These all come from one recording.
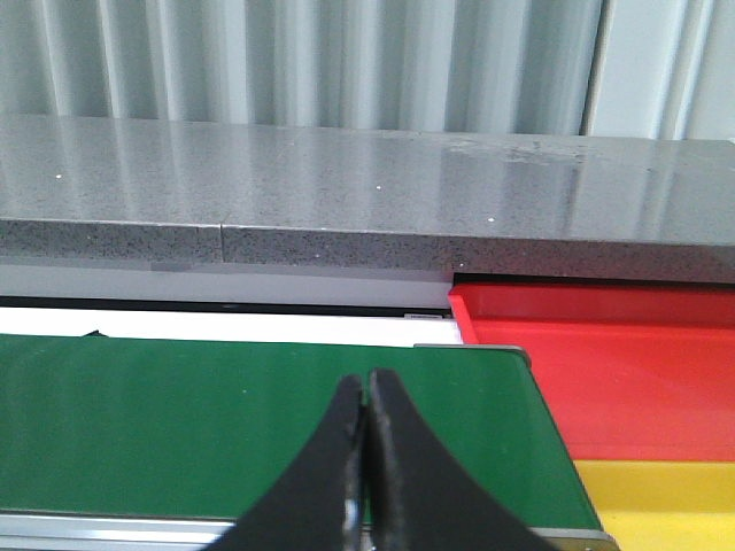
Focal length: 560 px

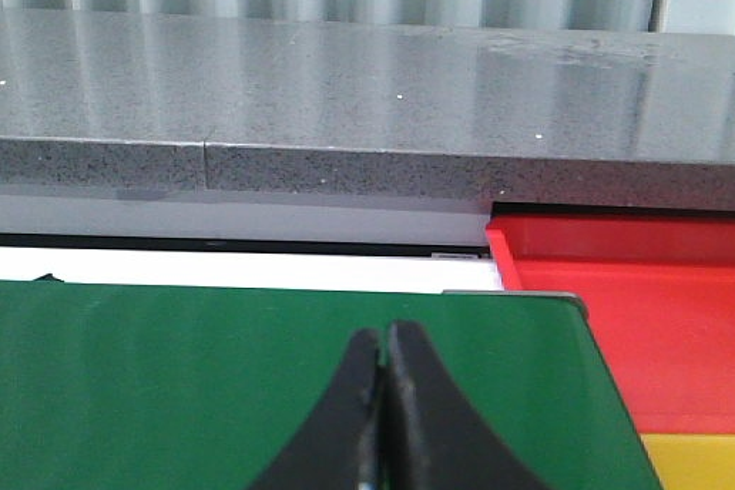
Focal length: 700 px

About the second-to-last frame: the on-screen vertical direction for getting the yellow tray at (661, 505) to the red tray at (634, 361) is up
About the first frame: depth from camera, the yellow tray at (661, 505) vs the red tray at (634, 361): closer
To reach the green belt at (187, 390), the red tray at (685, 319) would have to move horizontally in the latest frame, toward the left.
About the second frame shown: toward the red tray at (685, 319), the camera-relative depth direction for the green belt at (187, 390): farther
